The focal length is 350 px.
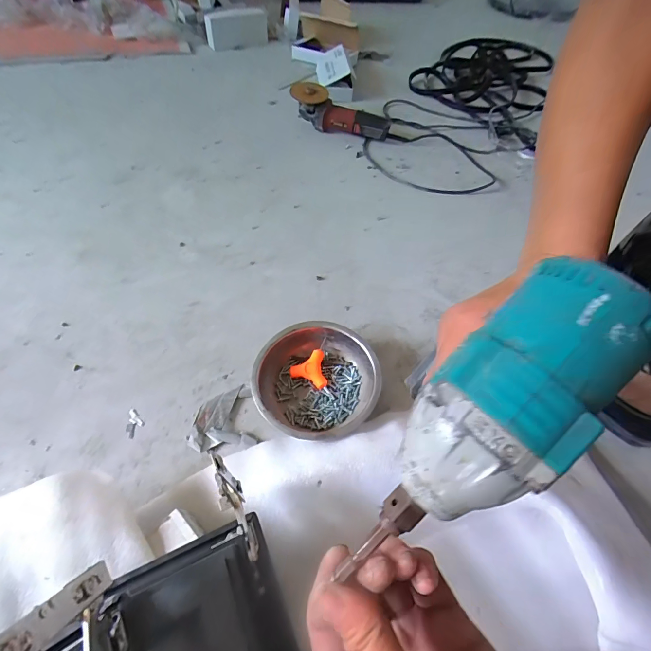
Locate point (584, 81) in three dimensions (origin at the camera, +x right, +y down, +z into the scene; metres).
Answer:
(0.159, -0.151, 0.216)

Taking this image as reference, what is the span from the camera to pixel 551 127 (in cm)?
23.8

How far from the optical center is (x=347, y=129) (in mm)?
990

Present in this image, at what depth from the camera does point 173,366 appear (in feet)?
1.87

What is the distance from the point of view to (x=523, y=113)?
109.5 cm

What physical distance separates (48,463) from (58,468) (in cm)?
1.5

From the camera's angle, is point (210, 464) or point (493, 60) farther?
point (493, 60)

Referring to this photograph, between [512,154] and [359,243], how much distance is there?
1.823 feet

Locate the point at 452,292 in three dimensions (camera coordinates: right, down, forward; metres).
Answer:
(0.254, -0.066, 0.699)

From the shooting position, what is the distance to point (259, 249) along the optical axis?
28.25 inches

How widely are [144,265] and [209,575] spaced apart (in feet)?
1.84

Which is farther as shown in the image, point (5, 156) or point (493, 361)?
point (5, 156)

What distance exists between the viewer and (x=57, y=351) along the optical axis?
22.43 inches

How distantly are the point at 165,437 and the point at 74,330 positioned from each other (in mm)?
264

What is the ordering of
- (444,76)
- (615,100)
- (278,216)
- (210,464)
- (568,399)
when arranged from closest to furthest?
1. (568,399)
2. (615,100)
3. (210,464)
4. (278,216)
5. (444,76)

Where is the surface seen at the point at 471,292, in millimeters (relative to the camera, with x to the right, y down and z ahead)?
(294, -67, 707)

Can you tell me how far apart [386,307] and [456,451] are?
0.53m

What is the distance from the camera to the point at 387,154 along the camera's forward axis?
3.096 feet

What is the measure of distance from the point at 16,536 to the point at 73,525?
0.203 feet

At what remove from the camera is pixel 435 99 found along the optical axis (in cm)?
110.3

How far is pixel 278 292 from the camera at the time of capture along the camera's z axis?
671mm

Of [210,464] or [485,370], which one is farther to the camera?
[210,464]

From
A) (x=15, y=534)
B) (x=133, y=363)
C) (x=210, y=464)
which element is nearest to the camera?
(x=15, y=534)
